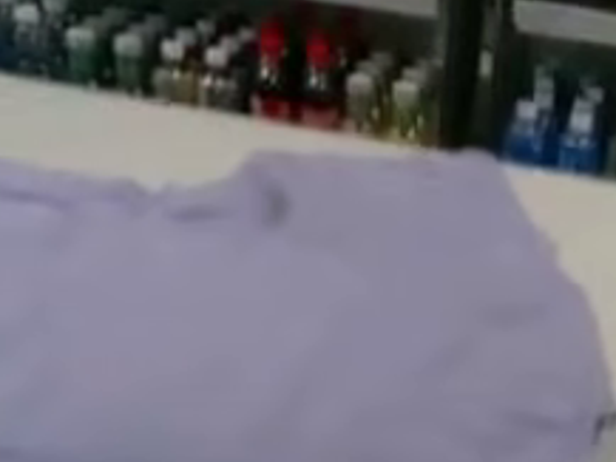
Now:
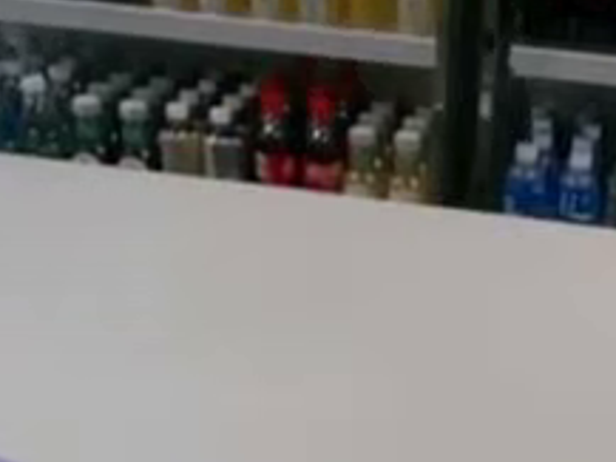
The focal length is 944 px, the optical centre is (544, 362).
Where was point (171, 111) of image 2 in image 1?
[167, 50]
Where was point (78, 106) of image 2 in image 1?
[71, 38]
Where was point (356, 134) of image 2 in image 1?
[354, 82]
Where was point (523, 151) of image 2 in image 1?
[524, 109]
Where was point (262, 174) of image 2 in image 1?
[258, 115]
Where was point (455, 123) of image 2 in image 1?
[454, 77]
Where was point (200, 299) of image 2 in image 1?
[164, 229]
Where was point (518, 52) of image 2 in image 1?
[522, 7]
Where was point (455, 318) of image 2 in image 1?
[427, 263]
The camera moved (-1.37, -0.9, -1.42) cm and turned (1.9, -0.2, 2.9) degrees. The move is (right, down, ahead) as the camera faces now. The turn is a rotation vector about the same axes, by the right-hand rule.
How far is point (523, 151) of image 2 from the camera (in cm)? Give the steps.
Match in image 1: (524, 109)
Lens distortion: small
Without the rotation = (524, 109) rotated by (-1.9, 0.2, -2.9) degrees = (516, 144)
Disparity in x = 516 − 523 = -7 px, too small to triangulate
Depth by eye ≈ 143.4 cm
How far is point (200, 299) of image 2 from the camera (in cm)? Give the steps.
Match in image 1: (164, 229)
Lens distortion: small
Without the rotation = (164, 229) rotated by (-1.9, 0.2, -2.9) degrees = (164, 280)
Disparity in x = 164 − 200 = -36 px
Pixels from centre = 164 − 544 = -380 px
Depth = (focal length × move right − pixels from centre × move ahead) / disparity = (944 × (-1.37) − (-380) × (-1.42)) / (-36) = (-1293.28 − 539.6) / (-36) = -1832.88 / (-36) = 50.9 cm
